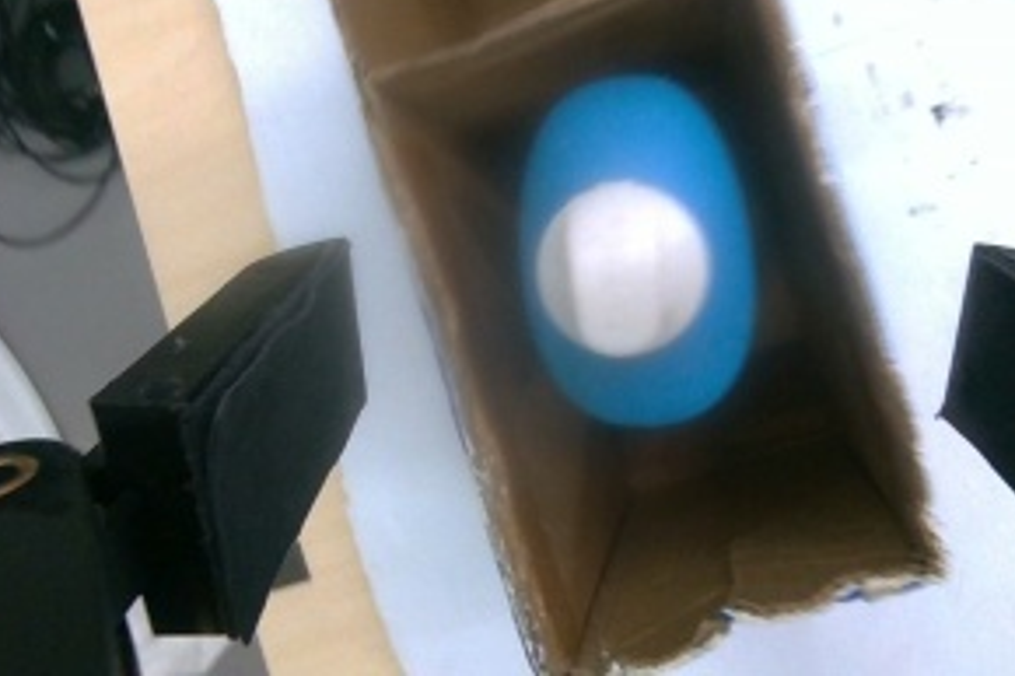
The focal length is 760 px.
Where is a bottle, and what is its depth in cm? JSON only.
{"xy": [635, 271], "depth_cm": 13.3}
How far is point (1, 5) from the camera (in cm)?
104.0
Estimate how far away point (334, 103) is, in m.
0.360
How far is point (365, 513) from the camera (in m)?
0.351
